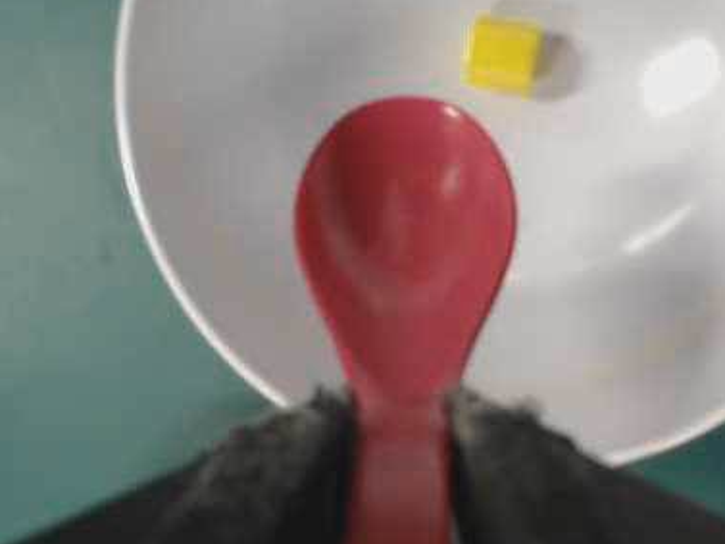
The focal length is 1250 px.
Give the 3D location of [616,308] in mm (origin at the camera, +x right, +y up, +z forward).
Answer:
(53, -8, 261)

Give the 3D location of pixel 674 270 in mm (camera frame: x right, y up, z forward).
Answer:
(65, 0, 257)

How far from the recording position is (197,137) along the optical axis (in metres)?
0.27

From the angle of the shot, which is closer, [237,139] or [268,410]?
[237,139]

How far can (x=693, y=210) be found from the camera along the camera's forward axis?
0.26 m

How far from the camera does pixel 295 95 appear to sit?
28.1 cm

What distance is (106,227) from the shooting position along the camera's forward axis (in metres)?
0.33

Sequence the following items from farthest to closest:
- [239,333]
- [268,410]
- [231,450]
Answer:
[268,410]
[239,333]
[231,450]

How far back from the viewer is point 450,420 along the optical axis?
0.14 m

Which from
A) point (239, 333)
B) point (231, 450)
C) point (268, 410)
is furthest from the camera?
point (268, 410)

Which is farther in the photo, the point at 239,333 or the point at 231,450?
the point at 239,333

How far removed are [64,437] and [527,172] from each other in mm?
144

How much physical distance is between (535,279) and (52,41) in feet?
0.49

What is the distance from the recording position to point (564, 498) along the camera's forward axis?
0.11 metres

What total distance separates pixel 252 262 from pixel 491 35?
0.241 feet

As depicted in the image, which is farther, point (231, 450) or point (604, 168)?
point (604, 168)

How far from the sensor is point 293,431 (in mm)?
121

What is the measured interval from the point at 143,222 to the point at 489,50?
8.6 centimetres

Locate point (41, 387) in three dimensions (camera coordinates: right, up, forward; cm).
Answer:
(-8.6, -3.1, 33.8)

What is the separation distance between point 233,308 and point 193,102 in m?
0.04

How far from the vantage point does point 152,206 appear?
9.94 inches

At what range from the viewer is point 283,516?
0.318ft

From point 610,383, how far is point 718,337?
23 millimetres
